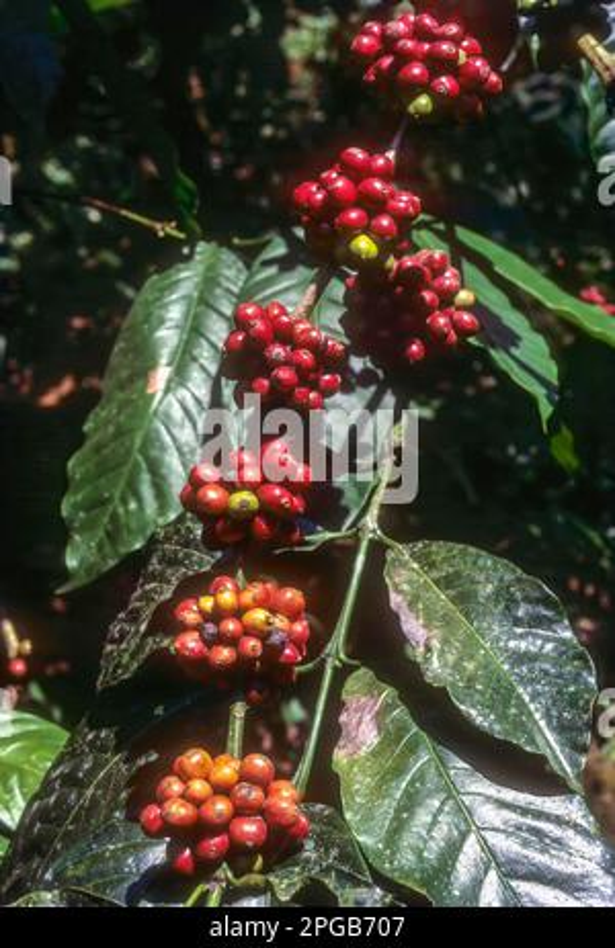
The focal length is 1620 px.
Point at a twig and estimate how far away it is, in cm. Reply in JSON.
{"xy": [343, 621], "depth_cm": 56.2}
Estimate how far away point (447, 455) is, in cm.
86.4
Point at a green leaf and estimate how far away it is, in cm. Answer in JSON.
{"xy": [148, 412], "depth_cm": 64.8}
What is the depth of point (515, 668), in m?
0.540
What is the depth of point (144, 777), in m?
0.552
